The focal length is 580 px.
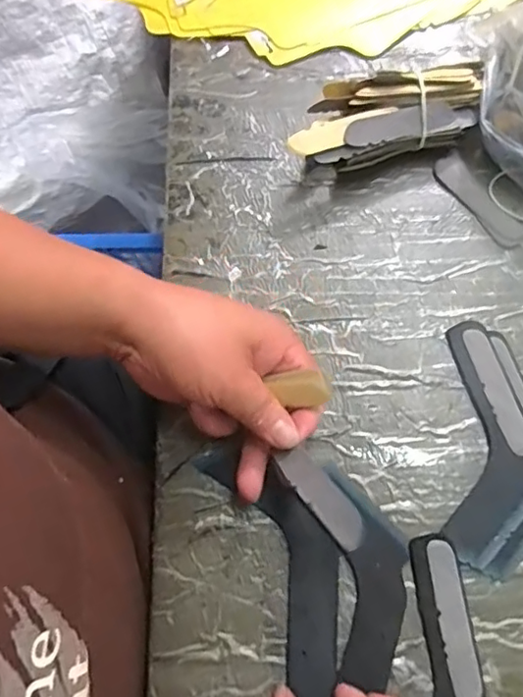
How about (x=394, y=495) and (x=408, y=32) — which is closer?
(x=394, y=495)

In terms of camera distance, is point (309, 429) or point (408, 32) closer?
point (309, 429)

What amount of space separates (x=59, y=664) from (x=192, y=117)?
35.3cm

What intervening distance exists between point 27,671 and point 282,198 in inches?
12.03

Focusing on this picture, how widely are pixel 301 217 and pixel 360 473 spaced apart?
0.594ft

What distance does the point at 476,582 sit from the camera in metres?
0.348

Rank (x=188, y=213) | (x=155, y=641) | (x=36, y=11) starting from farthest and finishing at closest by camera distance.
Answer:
(x=36, y=11) → (x=188, y=213) → (x=155, y=641)

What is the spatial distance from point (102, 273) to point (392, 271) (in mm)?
196

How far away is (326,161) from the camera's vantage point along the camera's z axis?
1.246 feet

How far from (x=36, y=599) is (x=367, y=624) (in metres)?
0.188

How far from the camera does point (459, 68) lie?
1.245 ft

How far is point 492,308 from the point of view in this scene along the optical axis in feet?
1.264

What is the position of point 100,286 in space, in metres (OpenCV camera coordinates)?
(-0.084, -0.035, 0.313)

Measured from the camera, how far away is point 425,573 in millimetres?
348

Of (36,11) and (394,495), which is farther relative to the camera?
(36,11)

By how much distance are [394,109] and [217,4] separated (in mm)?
192

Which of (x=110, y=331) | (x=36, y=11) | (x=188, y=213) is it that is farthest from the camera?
(x=36, y=11)

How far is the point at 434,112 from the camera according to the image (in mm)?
381

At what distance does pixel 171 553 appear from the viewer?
364 millimetres

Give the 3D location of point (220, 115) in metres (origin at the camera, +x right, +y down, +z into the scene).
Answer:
(-0.032, -0.183, 0.436)

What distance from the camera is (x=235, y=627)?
1.159 feet

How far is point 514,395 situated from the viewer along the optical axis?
0.367 meters

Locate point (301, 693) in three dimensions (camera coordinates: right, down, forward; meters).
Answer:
(0.024, 0.182, 0.339)
